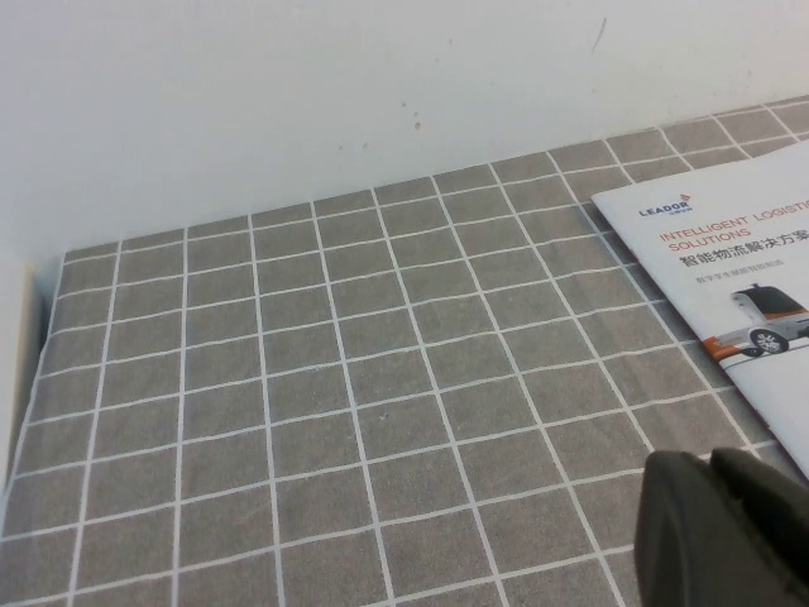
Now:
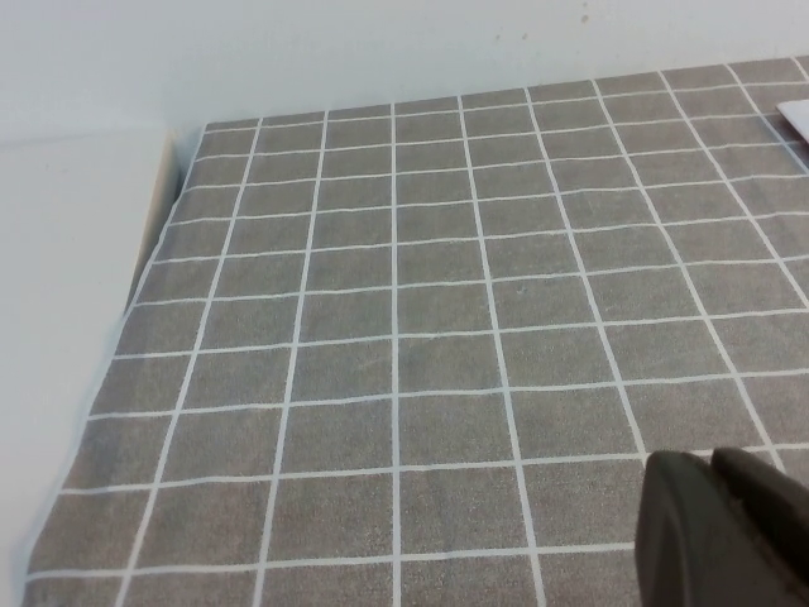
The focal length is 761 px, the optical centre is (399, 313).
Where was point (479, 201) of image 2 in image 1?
[339, 320]
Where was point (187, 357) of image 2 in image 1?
[74, 530]
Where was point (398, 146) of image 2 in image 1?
[259, 263]
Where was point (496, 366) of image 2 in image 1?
[366, 501]
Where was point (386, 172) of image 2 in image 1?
[249, 295]
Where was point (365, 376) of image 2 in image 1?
[248, 529]
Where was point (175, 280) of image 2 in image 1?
[51, 442]
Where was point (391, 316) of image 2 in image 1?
[267, 459]
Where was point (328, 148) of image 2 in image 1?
[190, 272]
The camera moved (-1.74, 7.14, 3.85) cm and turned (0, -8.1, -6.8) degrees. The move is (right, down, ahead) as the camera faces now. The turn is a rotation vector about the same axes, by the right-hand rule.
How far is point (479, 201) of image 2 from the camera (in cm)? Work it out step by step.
In image 1: (339, 320)
Lens distortion: small
With the camera's turn undone = (339, 320) rotated by (0, 8.1, 6.8) degrees = (446, 319)
Parallax in y = 319 − 201 = 118 px
Pixels from centre = 319 − 313 = 6 px
Depth = (focal length × move down − pixels from centre × move ahead) ÷ parallax = (761 × 7.14 − 6 × 3.85) ÷ 118 = (5433.54 − 23.1) ÷ 118 = 5410.44 ÷ 118 = 45.9 cm
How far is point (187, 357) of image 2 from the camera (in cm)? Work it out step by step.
In image 1: (74, 530)
Lens distortion: small
With the camera's turn undone = (74, 530) rotated by (0, 8.1, 6.8) degrees = (173, 487)
Parallax in y = 487 − 357 = 130 px
Pixels from centre = 487 − 313 = 174 px
Depth = (focal length × move down − pixels from centre × move ahead) ÷ parallax = (761 × 7.14 − 174 × 3.85) ÷ 130 = (5433.54 − 669.9) ÷ 130 = 4763.64 ÷ 130 = 36.6 cm
